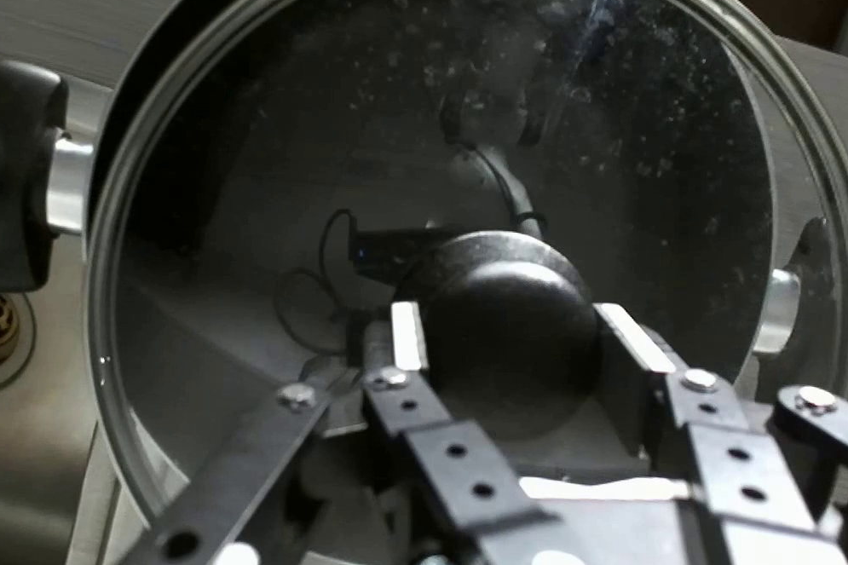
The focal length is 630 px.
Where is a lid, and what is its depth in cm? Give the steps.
Location: (396, 108)
Edges: (92, 263), (836, 137)
Apparent size = sqrt((836 - 92)**2 + (263 - 137)**2) = 755 px
Physical size ~ 24.0 cm
Depth = focal length * physical size / apparent size = 630 * 24.0 / 755 = 20.0 cm
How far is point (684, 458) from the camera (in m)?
0.100
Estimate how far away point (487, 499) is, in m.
0.087
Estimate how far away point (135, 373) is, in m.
0.213
